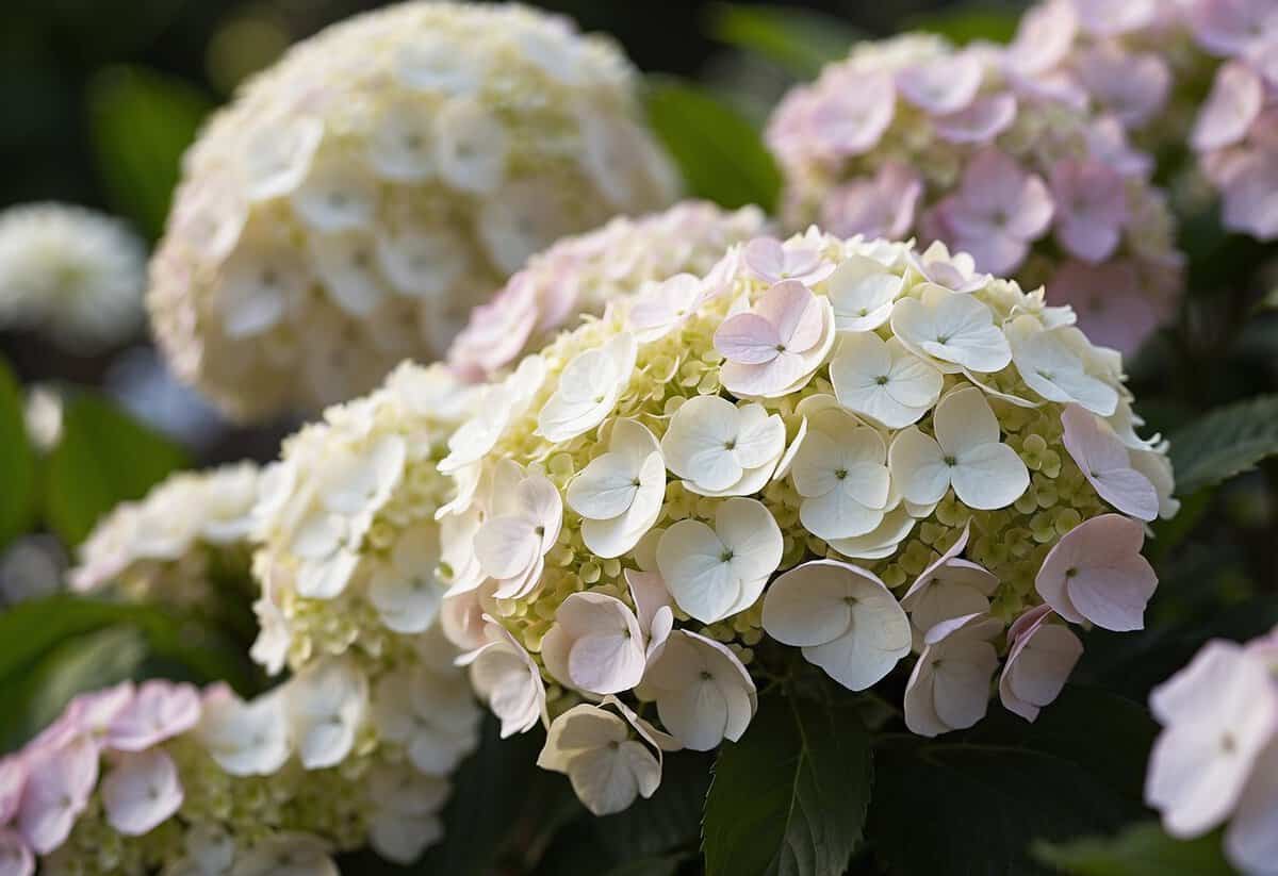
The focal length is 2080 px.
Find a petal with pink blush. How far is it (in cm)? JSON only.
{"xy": [1099, 575], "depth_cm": 41.7}
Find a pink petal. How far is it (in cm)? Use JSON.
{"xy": [154, 715], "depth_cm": 50.3}
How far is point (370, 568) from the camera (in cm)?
49.2
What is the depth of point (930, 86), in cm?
56.7
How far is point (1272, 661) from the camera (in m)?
0.358
